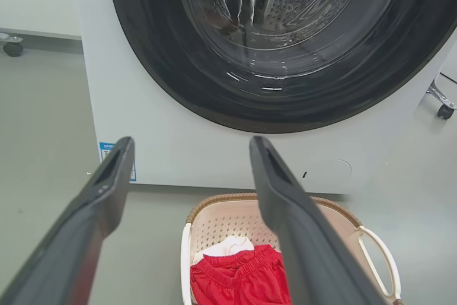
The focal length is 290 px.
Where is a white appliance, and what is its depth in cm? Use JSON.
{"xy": [271, 18], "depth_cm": 46.4}
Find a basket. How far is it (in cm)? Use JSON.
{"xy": [224, 216], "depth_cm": 51.1}
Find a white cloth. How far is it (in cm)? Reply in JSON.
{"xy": [235, 243], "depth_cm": 52.9}
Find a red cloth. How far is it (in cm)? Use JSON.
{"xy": [240, 288], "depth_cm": 46.1}
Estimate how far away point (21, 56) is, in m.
1.122
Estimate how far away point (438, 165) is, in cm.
89.1
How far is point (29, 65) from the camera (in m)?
1.071
